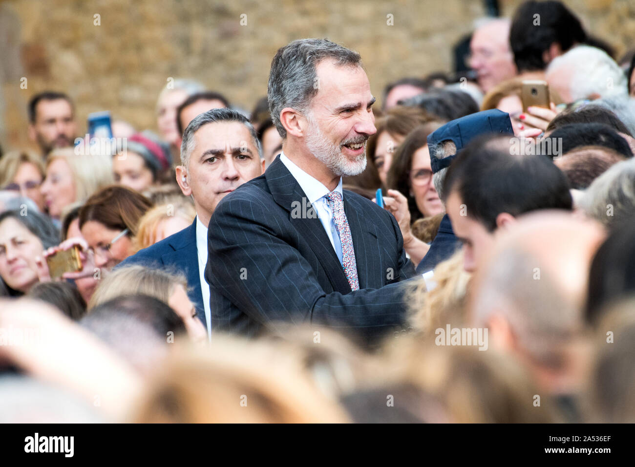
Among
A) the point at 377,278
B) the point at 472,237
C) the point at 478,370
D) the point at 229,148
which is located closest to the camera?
the point at 478,370

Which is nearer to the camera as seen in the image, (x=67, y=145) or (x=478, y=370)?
(x=478, y=370)

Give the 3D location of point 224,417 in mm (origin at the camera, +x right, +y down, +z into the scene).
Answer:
(-139, 275, 1178)

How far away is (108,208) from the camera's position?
171 inches

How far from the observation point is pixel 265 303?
8.11 ft

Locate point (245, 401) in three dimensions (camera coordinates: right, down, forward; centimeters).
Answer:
(-11, 25, 119)

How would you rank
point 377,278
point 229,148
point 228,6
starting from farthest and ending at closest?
1. point 228,6
2. point 229,148
3. point 377,278

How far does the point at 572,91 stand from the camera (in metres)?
4.19

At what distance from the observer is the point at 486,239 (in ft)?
6.31

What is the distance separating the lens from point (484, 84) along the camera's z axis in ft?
18.6

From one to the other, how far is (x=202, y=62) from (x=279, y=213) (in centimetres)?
846

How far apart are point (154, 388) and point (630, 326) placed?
739 mm

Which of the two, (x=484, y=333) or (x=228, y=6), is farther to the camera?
(x=228, y=6)

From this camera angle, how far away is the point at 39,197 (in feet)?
20.2

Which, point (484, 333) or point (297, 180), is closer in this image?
point (484, 333)

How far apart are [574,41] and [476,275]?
3.51 m

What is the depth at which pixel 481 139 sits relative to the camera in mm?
2035

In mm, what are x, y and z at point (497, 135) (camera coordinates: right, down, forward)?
(471, -257, 2064)

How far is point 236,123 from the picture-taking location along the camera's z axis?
3729 millimetres

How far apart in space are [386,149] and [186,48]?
6906 millimetres

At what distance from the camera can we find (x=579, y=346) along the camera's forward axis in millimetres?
1378

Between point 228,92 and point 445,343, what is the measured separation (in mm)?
9173

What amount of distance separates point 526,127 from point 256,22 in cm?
735
